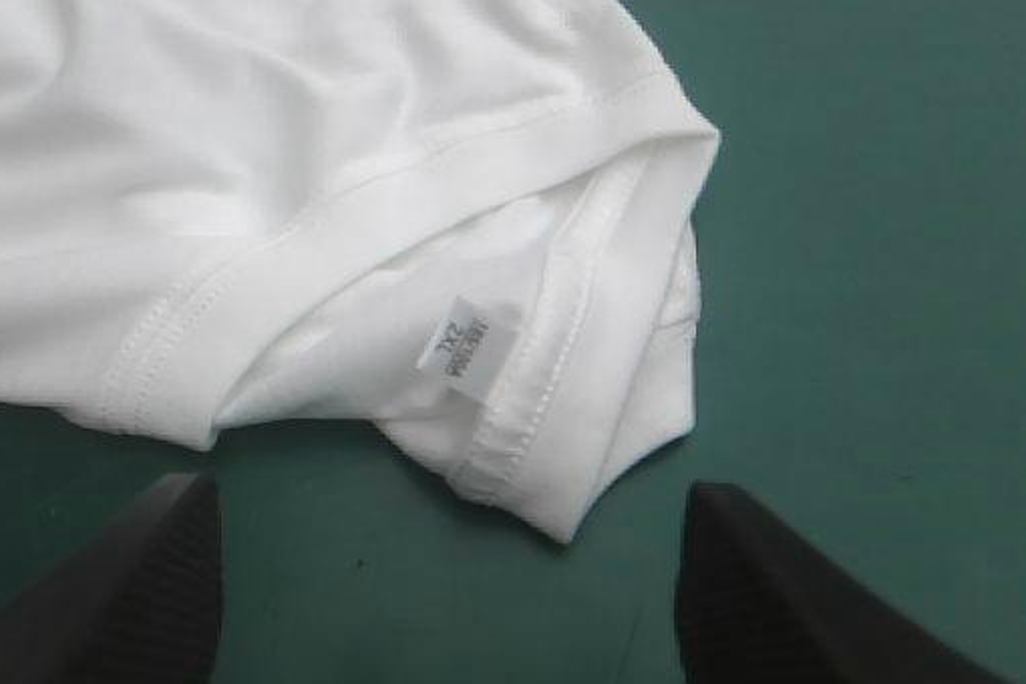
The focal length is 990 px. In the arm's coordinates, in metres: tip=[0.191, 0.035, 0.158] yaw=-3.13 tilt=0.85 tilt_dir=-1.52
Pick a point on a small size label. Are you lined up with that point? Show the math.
Small size label: at (469, 345)
Going straight down, the gripper lands at: (458, 649)
Gap right in the picture ≈ 0.003 m
Gap up in the picture ≈ 0.048 m
Picture right, in the arm's axes = (cos(yaw), sin(yaw)) = (cos(-3.13), sin(-3.13)) = (-1.000, -0.012)
Picture up, in the arm's axes = (-sin(yaw), cos(yaw)) = (0.012, -1.000)
Move = gap right × picture right + gap up × picture up = 0.003 × (-1.000, -0.012) + 0.048 × (0.012, -1.000) = (-0.002, -0.048) m
Goal = tip + move = (0.191, 0.035) + (-0.002, -0.048) = (0.189, -0.013) m
Length of the move = √((-0.002)² + (-0.048)²) = 0.048 m
Lined up (within 0.02 m)? 0.048 ≥ 0.02, so no
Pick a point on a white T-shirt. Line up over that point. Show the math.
White T-shirt: at (174, 133)
Going straight down, the gripper lands at: (458, 649)
Gap right in the picture ≈ -0.068 m
Gap up in the picture ≈ 0.113 m
Picture right, in the arm's axes = (cos(yaw), sin(yaw)) = (cos(-3.13), sin(-3.13)) = (-1.000, -0.012)
Picture up, in the arm's axes = (-sin(yaw), cos(yaw)) = (0.012, -1.000)
Move = gap right × picture right + gap up × picture up = -0.068 × (-1.000, -0.012) + 0.113 × (0.012, -1.000) = (0.069, -0.112) m
Goal = tip + move = (0.191, 0.035) + (0.069, -0.112) = (0.260, -0.077) m
Length of the move = √(0.069² + (-0.112)²) = 0.132 m
Already lined up (within 0.02 m)? 0.132 ≥ 0.02, so no
